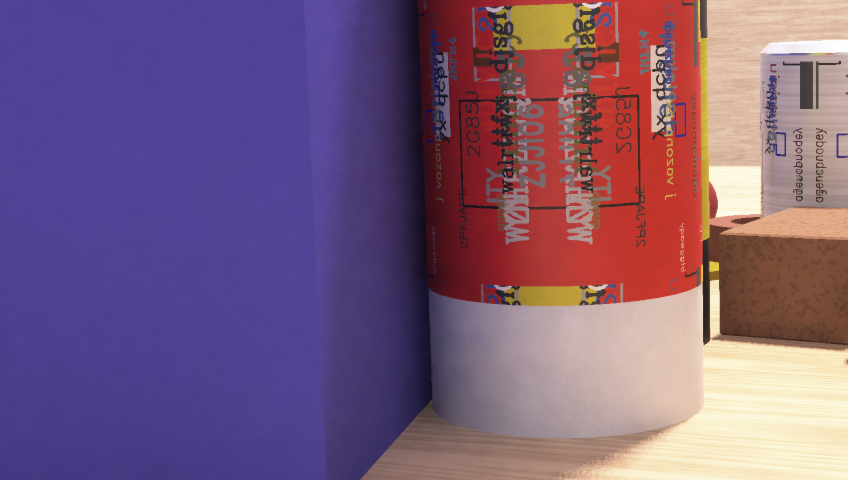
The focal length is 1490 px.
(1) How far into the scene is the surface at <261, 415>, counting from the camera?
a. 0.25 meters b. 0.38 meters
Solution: b. 0.38 meters
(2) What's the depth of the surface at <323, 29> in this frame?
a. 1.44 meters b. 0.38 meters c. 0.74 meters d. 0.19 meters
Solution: b. 0.38 meters
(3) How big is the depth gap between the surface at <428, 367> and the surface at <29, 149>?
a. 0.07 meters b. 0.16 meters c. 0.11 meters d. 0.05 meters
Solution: c. 0.11 meters
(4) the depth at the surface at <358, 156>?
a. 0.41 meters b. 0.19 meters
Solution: a. 0.41 meters
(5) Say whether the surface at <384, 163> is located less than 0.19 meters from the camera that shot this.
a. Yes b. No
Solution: b. No
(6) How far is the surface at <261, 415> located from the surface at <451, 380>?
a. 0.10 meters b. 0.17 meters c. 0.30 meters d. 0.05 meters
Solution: a. 0.10 meters
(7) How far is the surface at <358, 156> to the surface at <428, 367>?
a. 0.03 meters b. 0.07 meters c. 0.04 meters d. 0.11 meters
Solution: d. 0.11 meters
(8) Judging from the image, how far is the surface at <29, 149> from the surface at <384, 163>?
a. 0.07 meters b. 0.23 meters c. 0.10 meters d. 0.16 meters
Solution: c. 0.10 meters
